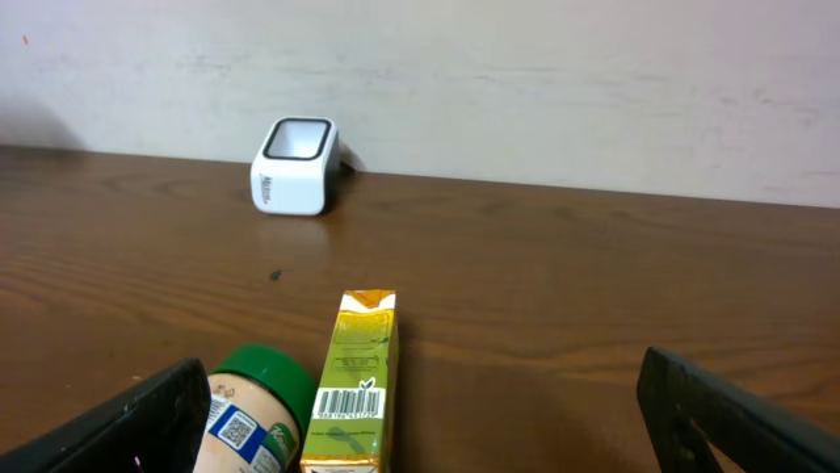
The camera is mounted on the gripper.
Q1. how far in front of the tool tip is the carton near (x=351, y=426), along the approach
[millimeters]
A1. Around 80 mm forward.

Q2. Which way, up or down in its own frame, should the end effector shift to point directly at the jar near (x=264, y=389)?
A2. Move the gripper down.

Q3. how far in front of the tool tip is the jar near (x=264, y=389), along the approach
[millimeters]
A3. Around 95 mm forward.

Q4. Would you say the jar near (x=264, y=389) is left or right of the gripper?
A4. For the jar near (x=264, y=389), it's left.

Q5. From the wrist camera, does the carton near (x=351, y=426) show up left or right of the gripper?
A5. Left, I think.

